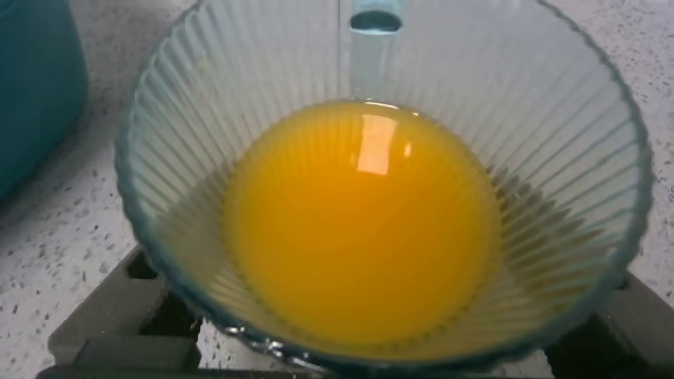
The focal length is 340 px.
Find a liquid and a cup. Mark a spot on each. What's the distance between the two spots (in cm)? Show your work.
Liquid: at (363, 221), depth ≈ 11.6 cm
Cup: at (379, 179), depth ≈ 12.4 cm
Difference across the image ≈ 1.6 cm
Depth difference = 12.4 - 11.6 = 0.8 cm
Straight-line distance = sqrt(difference across the image^2 + depth difference^2) = sqrt(1.6^2 + 0.8^2) = 1.8 cm
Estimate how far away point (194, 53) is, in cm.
10.3
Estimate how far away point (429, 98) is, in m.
0.138
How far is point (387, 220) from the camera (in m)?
0.117
